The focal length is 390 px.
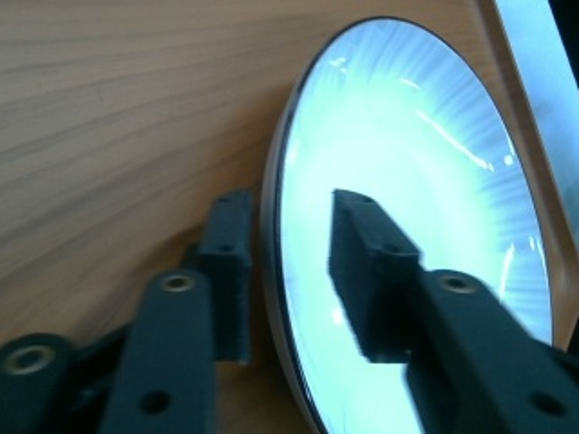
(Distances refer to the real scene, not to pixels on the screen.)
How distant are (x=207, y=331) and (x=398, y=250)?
0.04m

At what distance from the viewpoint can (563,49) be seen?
0.45 m

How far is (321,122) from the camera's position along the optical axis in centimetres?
14.5

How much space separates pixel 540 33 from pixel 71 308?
1.554 ft

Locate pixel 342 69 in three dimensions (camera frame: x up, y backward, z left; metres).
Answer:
(0.053, -0.142, -0.019)

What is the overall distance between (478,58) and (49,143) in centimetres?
29.0

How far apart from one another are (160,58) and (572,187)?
1.349 feet

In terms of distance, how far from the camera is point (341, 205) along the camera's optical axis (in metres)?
0.10

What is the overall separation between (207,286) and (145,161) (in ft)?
0.18

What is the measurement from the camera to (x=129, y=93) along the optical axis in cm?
10.7

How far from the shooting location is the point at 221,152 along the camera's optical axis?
12.6 cm

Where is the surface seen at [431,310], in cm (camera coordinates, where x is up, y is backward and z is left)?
(-1.6, -6.9, -2.4)

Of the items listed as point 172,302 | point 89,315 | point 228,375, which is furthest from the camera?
point 228,375

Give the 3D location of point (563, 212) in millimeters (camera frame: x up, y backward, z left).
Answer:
(3, -321, -209)

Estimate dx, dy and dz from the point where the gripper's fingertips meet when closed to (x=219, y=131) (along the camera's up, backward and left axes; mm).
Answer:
(30, -14, 22)

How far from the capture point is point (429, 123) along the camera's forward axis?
191mm

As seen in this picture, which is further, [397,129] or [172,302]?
[397,129]

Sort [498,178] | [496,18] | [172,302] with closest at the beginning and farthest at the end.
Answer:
1. [172,302]
2. [498,178]
3. [496,18]

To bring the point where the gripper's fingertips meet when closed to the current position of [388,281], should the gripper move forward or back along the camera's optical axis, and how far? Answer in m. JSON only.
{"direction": "back", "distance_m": 0.033}

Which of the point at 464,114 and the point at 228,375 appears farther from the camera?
the point at 464,114

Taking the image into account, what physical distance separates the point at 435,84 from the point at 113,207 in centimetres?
14.9

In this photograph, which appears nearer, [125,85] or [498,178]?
[125,85]

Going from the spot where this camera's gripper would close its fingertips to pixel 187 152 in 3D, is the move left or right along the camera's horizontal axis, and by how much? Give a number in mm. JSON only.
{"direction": "left", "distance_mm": 30}

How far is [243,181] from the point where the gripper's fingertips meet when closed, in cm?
2.7

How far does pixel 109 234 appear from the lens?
98mm

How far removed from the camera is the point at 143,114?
0.11 m

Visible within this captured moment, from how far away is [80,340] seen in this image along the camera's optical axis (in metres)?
0.09
